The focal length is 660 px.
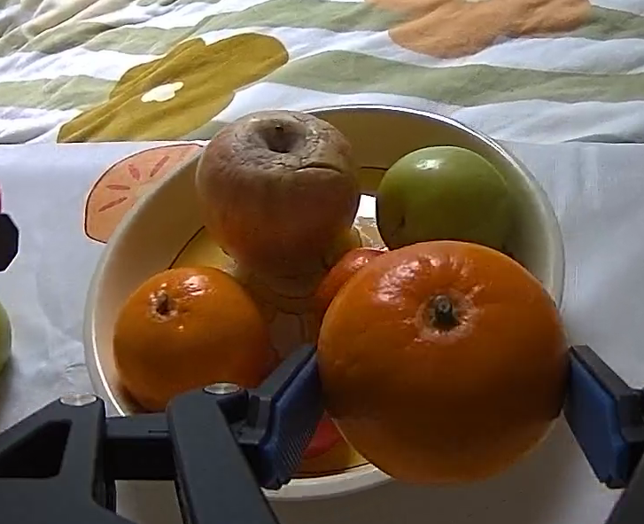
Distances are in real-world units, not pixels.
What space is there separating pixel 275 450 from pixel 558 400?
5.7cm

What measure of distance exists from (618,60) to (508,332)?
64.4cm

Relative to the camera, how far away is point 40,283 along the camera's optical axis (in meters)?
0.349

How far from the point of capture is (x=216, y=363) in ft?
0.766

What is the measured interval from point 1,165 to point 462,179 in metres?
0.350

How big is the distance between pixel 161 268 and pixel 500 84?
0.479 meters

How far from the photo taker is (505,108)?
640mm

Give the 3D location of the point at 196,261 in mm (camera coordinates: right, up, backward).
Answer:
(-62, 0, -320)

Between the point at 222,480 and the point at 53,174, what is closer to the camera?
the point at 222,480

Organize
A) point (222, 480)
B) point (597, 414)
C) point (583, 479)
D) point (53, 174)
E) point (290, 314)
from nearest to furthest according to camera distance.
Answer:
point (222, 480), point (597, 414), point (583, 479), point (290, 314), point (53, 174)

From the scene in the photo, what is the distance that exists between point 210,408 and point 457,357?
0.152 ft

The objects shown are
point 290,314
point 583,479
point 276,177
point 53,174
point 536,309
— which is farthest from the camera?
point 53,174

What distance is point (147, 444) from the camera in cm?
9.3

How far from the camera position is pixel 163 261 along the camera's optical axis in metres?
0.317

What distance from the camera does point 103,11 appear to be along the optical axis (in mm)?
1017

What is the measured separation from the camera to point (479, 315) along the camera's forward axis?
0.398ft

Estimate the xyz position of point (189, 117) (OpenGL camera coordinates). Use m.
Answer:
(-0.153, 0.159, -0.726)

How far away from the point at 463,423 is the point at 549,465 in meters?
0.126

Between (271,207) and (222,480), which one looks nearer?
(222,480)

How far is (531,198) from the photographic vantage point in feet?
0.853

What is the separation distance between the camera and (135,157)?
0.404 metres

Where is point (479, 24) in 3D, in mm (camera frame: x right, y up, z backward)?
(185, 286, -742)

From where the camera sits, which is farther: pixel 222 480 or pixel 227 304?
pixel 227 304
